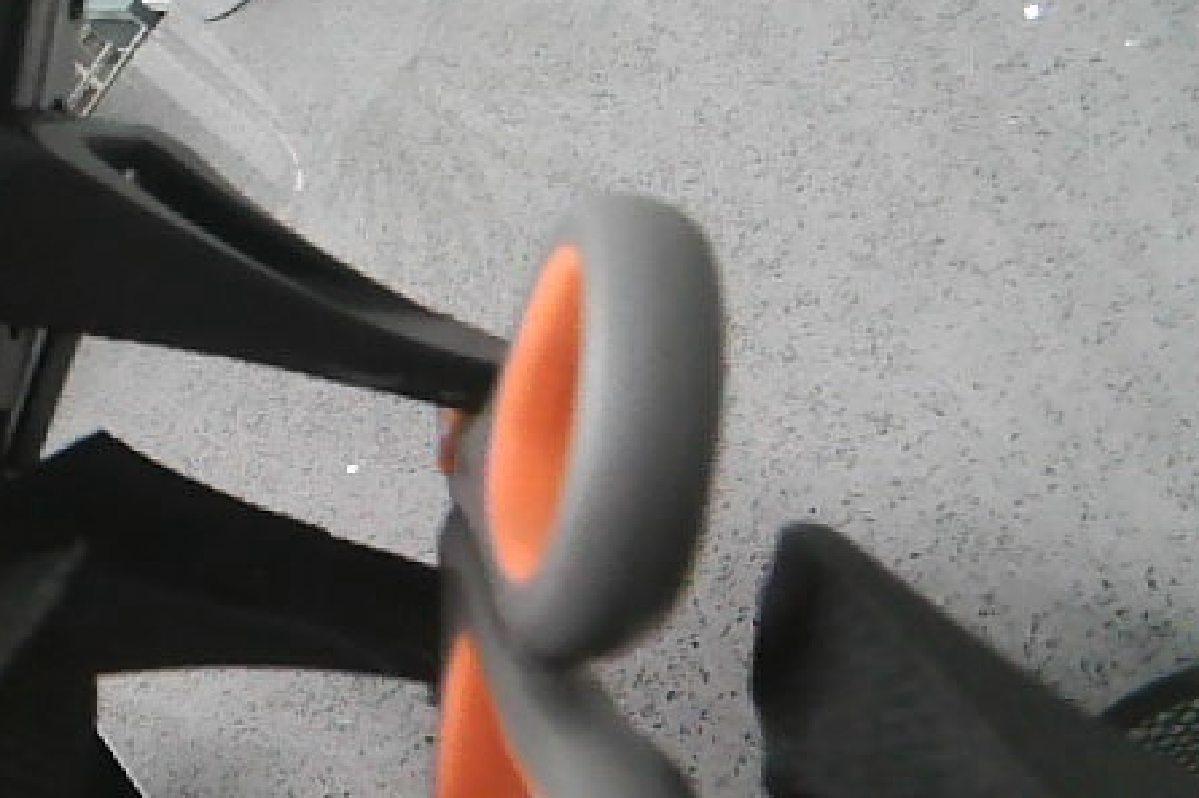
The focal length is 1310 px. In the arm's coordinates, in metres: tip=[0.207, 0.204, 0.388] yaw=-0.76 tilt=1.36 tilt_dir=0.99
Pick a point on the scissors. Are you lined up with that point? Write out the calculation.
Scissors: at (584, 466)
Where the gripper would land, going straight down: (480, 665)
Gap right in the image ≈ 0.027 m
Gap up in the image ≈ -0.008 m (measured parallel to the ground, though from here the point appears above the landing spot)
Image right, in the arm's axes = (cos(yaw), sin(yaw)) = (cos(-0.76), sin(-0.76)) = (0.725, -0.689)
Image up, in the arm's axes = (-sin(yaw), cos(yaw)) = (0.689, 0.725)
Move = gap right × image right + gap up × image up = 0.027 × (0.725, -0.689) + (-0.008) × (0.689, 0.725) = (0.014, -0.024) m
Goal = tip + move = (0.207, 0.204) + (0.014, -0.024) = (0.221, 0.180) m
Distance to move = √(0.014² + (-0.024)²) = 0.028 m
Lined up (within 0.02 m)? 0.028 ≥ 0.02, so no
